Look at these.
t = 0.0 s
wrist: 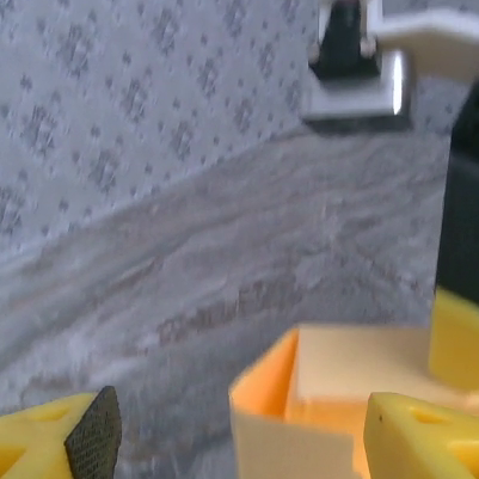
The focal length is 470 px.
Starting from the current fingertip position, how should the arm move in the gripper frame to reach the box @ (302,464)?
Move the gripper 2.1 centimetres to the right, 5.4 centimetres down and 3.4 centimetres forward.
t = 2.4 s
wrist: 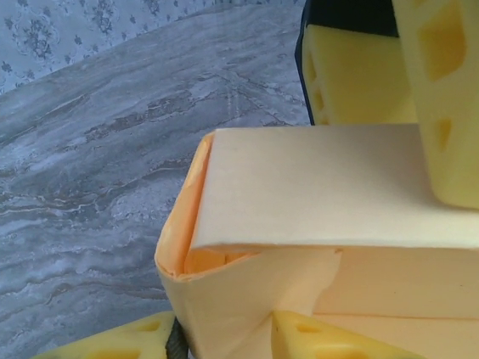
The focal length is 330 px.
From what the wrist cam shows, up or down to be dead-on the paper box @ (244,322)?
Up, in the image.
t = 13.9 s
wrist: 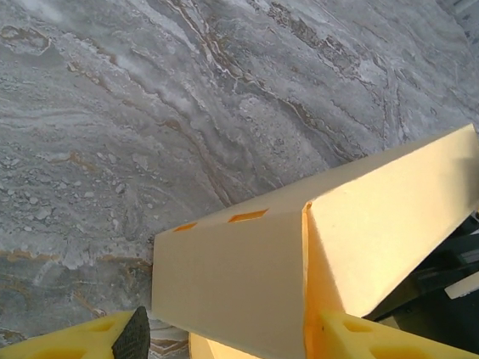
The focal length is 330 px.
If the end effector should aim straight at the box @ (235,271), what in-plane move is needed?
Slide 0.3 centimetres to the right and 0.1 centimetres up.
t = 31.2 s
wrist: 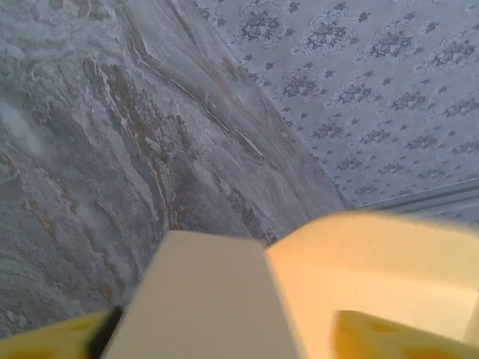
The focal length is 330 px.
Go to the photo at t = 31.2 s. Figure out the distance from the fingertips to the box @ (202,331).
It measures 2.2 centimetres.
